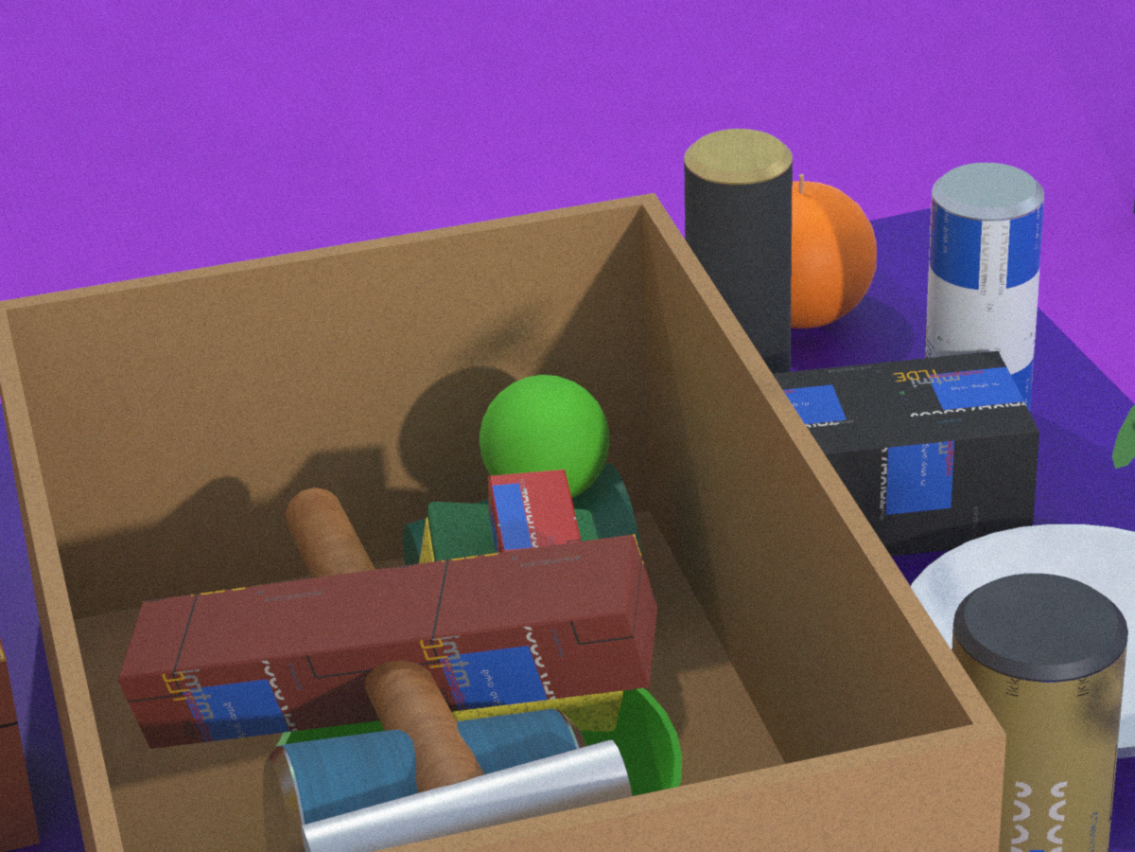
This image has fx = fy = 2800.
The hammer near (436, 734) sits ninety-nine centimetres from the camera.
Judging by eye, the can near (1049, 703) is one hundred five centimetres from the camera.
Seen from the camera, the spot at (778, 525) lies at a depth of one hundred thirteen centimetres.
The camera sees the box near (925, 445) at a depth of one hundred twenty-eight centimetres.
In camera coordinates, the spot at (395, 272) has a depth of one hundred twenty-four centimetres.
The scene depth at the spot at (686, 436) is one hundred twenty-five centimetres.
Of the spot at (317, 214) and the spot at (1008, 622), the camera is farther from the spot at (317, 214).
The camera sees the spot at (61, 537) at a depth of one hundred twenty-six centimetres.
